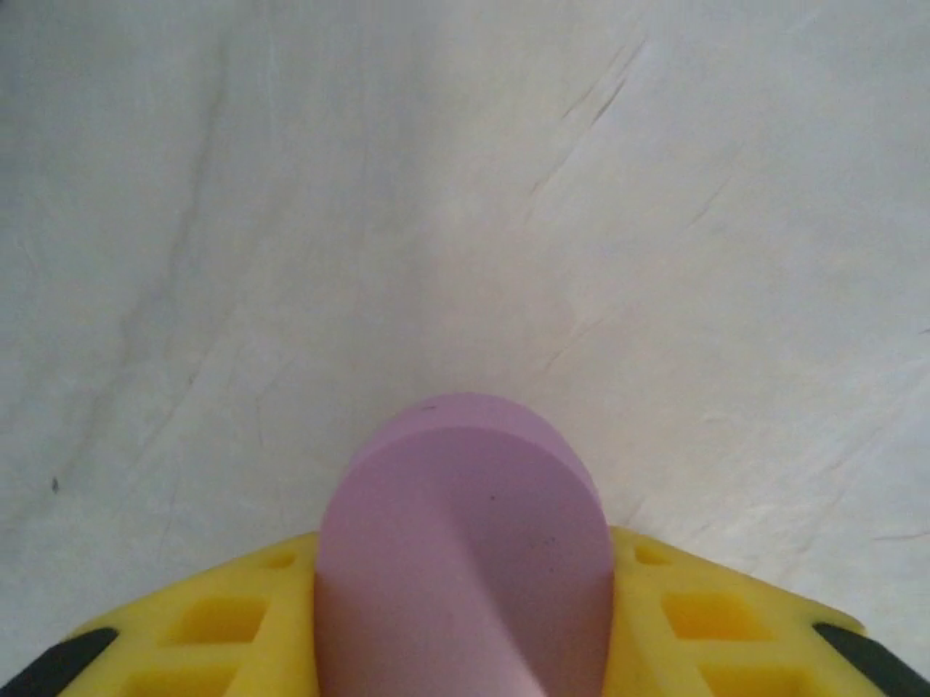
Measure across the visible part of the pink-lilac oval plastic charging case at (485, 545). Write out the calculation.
True span ≈ 3.7 cm
Edge pixels: (320, 545), (611, 545)
Span in the image = 611 − 320 = 291 px
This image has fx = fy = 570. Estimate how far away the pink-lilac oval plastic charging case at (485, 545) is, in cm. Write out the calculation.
Distance from the camera = focal length × true span / span in the image = 570 × 3.7 / 291 = 7.2 cm
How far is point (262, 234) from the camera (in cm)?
11.5
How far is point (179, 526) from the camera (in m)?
0.122
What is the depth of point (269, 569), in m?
0.075
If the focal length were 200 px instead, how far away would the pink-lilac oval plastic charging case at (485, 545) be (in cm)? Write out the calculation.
Distance from the camera = focal length × true span / span in the image = 200 × 3.7 / 291 = 2.5 cm
